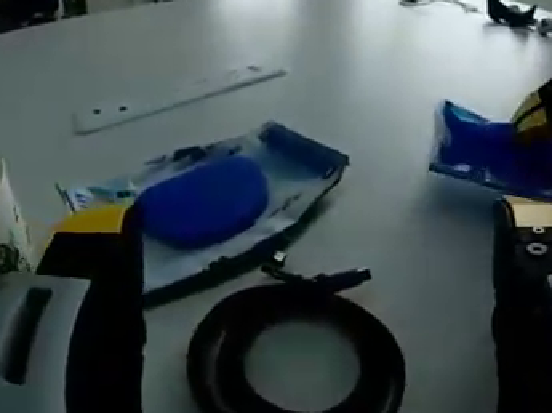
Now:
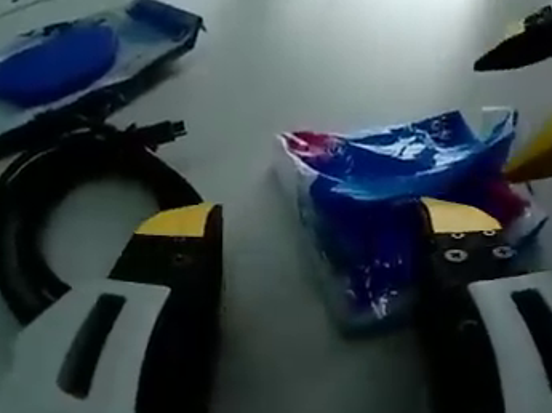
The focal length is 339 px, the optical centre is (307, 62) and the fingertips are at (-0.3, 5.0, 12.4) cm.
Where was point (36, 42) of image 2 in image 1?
[171, 171]
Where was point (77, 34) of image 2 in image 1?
[219, 167]
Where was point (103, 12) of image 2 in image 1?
[235, 138]
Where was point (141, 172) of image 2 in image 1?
[331, 313]
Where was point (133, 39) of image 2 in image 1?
[278, 173]
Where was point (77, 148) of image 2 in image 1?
[268, 296]
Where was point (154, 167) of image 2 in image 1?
[344, 309]
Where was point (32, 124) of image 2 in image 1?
[207, 272]
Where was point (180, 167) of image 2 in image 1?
[370, 307]
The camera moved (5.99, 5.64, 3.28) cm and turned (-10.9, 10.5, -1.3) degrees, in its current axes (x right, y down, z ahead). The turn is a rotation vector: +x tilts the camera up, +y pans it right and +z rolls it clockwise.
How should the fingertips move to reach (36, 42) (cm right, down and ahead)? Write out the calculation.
Match in image 1: (171, 171)
Lens distortion: too large to triangulate
Estimated depth: about 21.2 cm
Right of the camera: about -22.4 cm
Down from the camera: about -1.6 cm
Offset = (right, down, depth) - fingertips = (-22.4, -1.6, 21.2) - (-0.3, 5.0, 12.4) = (-22.1, -6.6, 8.8) cm
If I closed now, would that point be between the fingertips? no
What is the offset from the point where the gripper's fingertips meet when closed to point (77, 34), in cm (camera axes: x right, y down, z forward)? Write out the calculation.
Match in image 1: (219, 167)
Lens distortion: too large to triangulate
Estimated depth: about 22.4 cm
Right of the camera: about -18.3 cm
Down from the camera: about -2.2 cm
Offset = (right, down, depth) - fingertips = (-18.3, -2.2, 22.4) - (-0.3, 5.0, 12.4) = (-18.0, -7.2, 10.0) cm
If I closed now, would that point be between the fingertips? no
